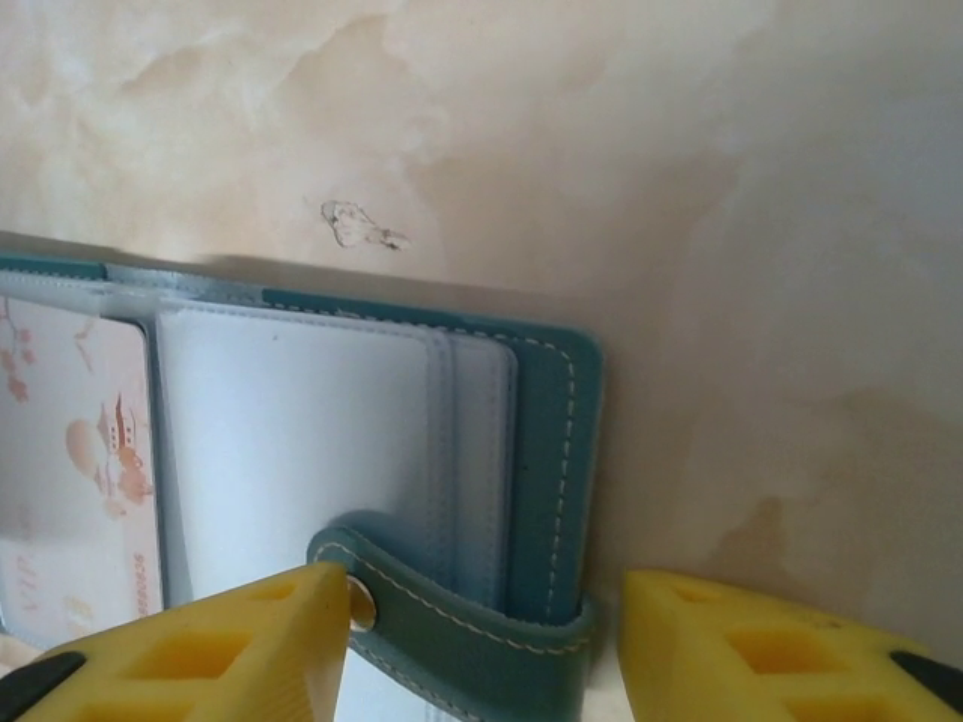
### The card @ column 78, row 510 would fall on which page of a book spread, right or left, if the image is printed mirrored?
Right.

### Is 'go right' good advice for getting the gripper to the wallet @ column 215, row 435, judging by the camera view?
No.

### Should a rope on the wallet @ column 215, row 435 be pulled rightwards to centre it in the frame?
Yes.

